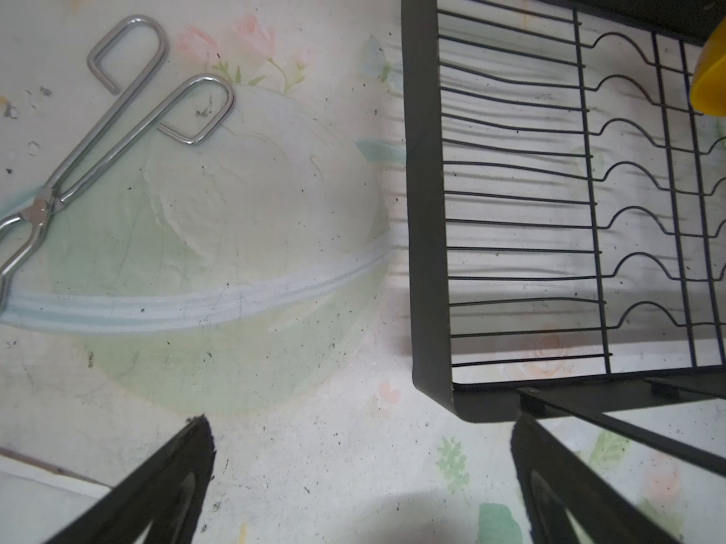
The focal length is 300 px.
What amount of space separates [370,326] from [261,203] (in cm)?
10.3

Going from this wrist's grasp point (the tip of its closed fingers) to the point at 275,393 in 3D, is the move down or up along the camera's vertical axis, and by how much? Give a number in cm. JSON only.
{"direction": "down", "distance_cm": 2.1}

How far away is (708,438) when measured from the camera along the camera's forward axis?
0.905ft

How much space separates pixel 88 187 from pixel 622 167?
38.4 centimetres

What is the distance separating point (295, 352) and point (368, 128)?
15.3 cm

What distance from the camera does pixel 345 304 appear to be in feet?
0.670

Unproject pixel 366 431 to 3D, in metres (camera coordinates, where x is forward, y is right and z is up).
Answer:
(0.202, 0.002, -0.097)

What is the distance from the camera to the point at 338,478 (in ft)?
0.642

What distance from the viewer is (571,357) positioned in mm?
241

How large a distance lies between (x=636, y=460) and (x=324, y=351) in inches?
10.76

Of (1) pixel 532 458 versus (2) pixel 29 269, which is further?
(2) pixel 29 269

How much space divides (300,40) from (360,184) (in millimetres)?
103

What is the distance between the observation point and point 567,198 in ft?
0.809

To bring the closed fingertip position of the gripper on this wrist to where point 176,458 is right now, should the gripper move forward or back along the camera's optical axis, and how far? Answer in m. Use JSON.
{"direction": "back", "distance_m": 0.020}

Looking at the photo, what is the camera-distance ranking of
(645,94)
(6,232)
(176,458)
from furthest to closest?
(645,94) → (6,232) → (176,458)

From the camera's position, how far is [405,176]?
22.0 centimetres

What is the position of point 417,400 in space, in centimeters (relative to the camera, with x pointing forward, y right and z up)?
(21.2, 3.7, -8.2)

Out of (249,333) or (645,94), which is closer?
(249,333)

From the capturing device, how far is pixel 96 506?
62 mm

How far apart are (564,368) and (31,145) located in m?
0.374

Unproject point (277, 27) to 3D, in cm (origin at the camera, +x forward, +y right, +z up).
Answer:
(20.6, -5.8, 15.7)

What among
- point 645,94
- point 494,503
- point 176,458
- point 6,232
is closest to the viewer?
point 176,458

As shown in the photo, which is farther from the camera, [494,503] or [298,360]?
[494,503]

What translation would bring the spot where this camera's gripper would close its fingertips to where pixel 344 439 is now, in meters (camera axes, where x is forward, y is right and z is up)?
(0.103, -0.012, -0.051)

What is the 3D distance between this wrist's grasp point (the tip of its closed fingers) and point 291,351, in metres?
0.108

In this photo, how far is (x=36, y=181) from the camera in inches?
6.59

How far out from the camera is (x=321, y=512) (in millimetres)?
192
